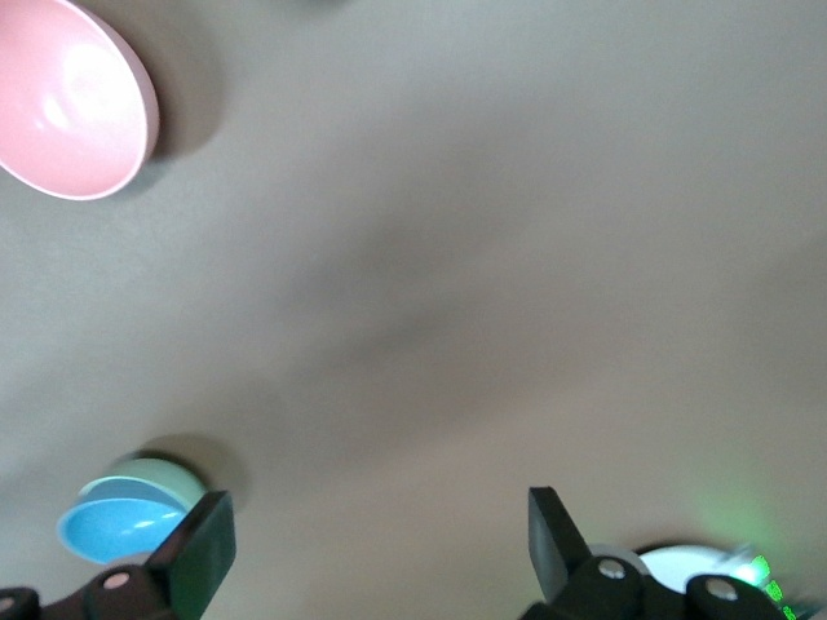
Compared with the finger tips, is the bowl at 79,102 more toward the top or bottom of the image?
The bowl at 79,102 is nearer the top of the image than the finger tips.
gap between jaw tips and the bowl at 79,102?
15.3 inches from the fingertips.
